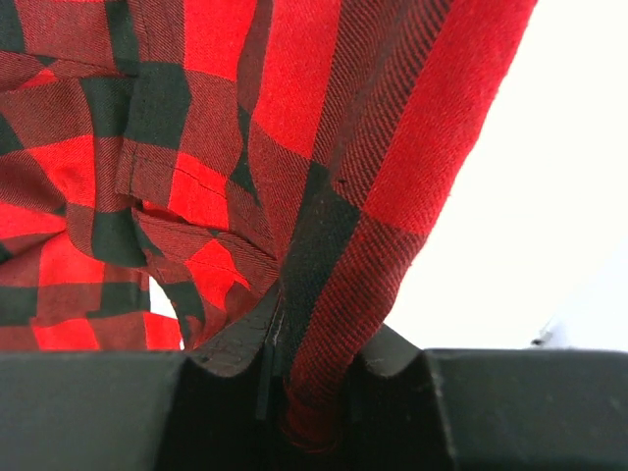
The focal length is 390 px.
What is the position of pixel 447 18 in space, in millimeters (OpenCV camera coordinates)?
(23, -37, 66)

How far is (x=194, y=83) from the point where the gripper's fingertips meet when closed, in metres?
0.107

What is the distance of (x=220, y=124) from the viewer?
0.589 ft

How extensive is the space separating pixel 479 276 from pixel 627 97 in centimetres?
16.8

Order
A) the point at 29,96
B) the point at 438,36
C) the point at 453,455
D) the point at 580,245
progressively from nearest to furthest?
the point at 453,455
the point at 438,36
the point at 29,96
the point at 580,245

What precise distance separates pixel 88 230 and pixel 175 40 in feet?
0.373

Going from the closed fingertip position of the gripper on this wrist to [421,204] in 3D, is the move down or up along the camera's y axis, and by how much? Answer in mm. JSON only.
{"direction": "up", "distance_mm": 24}

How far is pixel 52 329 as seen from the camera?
25.8 centimetres

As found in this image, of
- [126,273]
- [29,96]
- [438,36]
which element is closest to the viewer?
[438,36]

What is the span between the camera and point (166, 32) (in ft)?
0.573

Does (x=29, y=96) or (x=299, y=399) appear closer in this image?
(x=299, y=399)

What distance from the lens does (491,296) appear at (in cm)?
35.9

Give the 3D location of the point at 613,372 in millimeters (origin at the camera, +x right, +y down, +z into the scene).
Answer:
(25, 11, 32)

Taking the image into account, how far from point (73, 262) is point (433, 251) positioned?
0.840 feet

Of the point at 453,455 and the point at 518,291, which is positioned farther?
the point at 518,291

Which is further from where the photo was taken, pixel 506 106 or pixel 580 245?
pixel 580 245

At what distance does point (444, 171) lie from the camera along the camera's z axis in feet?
0.241

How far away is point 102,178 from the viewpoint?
204 millimetres

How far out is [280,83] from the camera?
0.118 meters

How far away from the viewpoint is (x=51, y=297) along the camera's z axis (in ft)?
0.802

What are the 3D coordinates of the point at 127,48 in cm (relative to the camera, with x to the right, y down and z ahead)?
(-8.9, -8.9, 18.3)

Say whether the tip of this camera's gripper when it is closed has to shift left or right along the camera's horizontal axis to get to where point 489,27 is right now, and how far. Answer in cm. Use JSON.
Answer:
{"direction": "right", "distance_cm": 3.3}

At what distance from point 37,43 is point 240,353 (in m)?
0.191

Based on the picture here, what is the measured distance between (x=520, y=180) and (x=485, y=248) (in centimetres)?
6.4

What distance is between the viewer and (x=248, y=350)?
78 mm

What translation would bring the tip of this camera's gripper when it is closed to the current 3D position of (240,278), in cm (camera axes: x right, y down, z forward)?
(-3.5, 0.5, 5.6)
